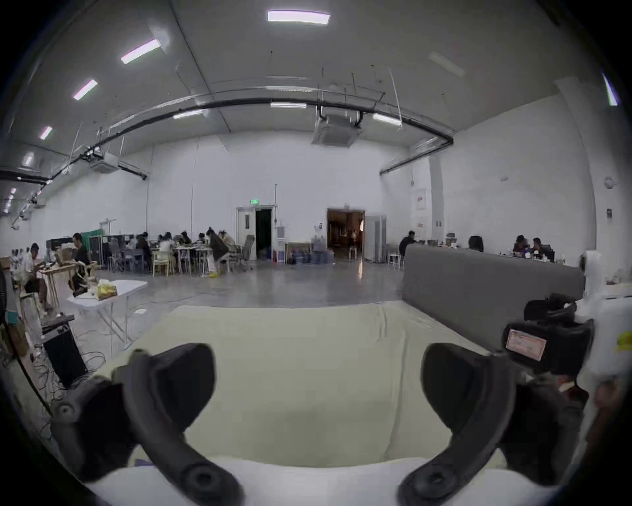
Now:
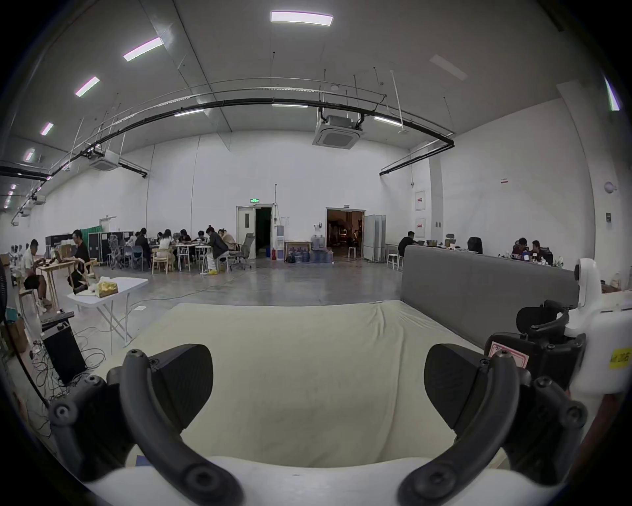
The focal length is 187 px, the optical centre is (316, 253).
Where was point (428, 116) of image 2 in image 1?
[427, 115]
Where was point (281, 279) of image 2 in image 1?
[282, 281]
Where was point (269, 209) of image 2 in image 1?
[269, 210]
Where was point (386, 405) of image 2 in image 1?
[388, 409]
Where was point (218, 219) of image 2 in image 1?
[218, 220]
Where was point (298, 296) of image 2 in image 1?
[299, 297]
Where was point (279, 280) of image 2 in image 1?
[281, 281]
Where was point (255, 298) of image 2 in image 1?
[256, 300]
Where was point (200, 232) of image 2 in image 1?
[201, 234]
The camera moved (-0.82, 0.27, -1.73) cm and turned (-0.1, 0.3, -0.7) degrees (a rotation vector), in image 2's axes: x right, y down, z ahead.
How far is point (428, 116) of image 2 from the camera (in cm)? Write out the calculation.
In image 1: (427, 115)
Lens distortion: too large to triangulate
Depth by eye ≈ 442.3 cm
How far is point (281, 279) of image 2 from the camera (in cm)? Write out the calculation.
In image 1: (282, 281)
Lens distortion: small
With the camera's turn undone = (282, 281) rotated by (0.1, -0.3, 0.7) degrees = (281, 280)
Shift in y = 280 − 279 = 1 px, too small to triangulate
Depth by eye ≈ 431.6 cm
